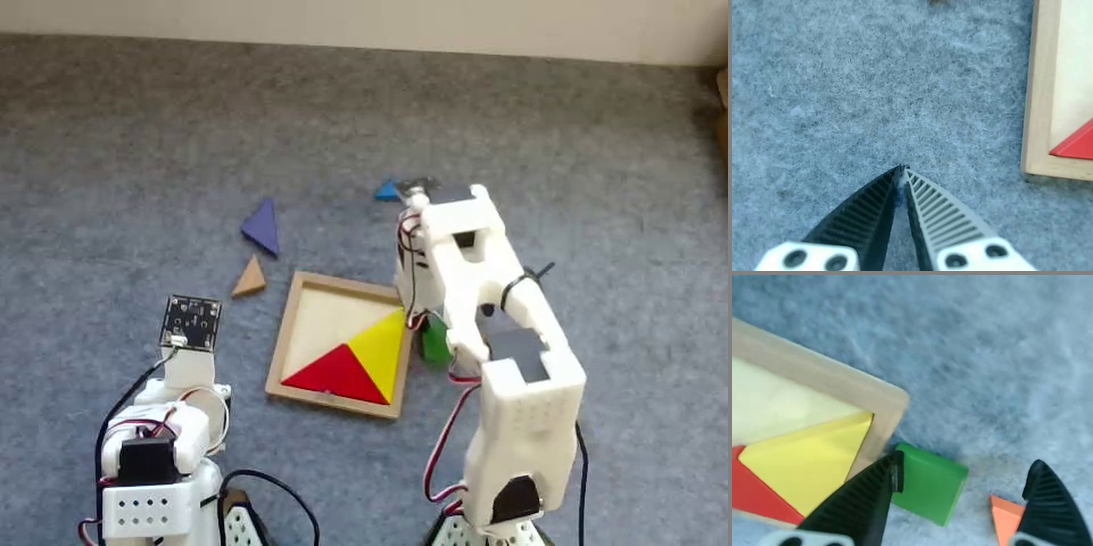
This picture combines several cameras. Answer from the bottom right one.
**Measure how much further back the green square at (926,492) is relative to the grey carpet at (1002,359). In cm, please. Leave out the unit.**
2.9

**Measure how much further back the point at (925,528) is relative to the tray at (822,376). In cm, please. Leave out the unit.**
7.5

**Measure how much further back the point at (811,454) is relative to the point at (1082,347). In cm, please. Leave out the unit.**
2.5

